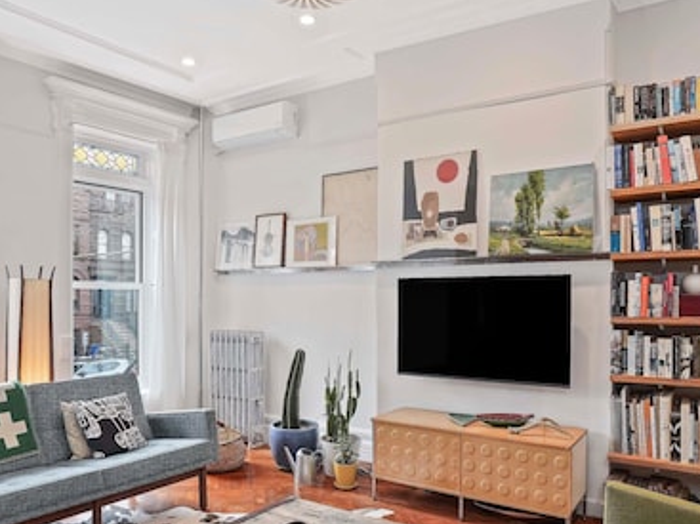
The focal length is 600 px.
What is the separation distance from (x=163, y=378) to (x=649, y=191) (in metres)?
3.98

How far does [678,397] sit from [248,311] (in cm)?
340

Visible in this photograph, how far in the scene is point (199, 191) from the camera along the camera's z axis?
5571 millimetres

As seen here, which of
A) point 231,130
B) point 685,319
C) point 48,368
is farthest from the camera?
point 231,130

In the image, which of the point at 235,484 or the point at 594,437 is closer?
the point at 594,437

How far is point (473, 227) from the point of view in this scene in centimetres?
385

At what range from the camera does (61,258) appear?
4.50m

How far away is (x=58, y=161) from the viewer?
4511mm

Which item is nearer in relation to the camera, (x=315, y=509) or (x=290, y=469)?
(x=315, y=509)

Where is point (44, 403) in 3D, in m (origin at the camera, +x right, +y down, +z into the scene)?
(-1.75, 0.81, 3.33)

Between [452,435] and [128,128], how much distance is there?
11.9 feet

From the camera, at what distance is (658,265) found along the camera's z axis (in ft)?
11.3

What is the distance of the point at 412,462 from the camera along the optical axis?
359 centimetres

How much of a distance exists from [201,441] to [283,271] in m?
1.84

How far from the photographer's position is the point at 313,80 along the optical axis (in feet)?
16.2

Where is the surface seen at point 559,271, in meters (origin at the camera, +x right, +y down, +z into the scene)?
(1.24, 0.07, 3.60)

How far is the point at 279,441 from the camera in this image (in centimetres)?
440

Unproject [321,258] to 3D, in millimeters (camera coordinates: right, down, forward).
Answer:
(-236, -21, 4824)

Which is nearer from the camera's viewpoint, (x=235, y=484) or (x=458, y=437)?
(x=458, y=437)

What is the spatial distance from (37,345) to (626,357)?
3.69 meters

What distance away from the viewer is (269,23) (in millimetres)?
3975

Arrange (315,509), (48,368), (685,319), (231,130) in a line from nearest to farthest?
(315,509), (685,319), (48,368), (231,130)

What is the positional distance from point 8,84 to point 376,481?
374cm
